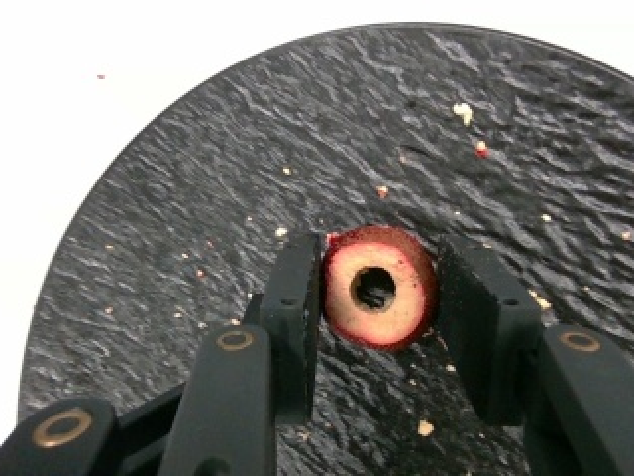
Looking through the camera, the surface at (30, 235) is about 17cm away.
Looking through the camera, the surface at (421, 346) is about 11cm away.
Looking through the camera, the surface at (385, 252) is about 8cm away.
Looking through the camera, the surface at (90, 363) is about 13cm away.
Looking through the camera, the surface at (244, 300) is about 13cm away.
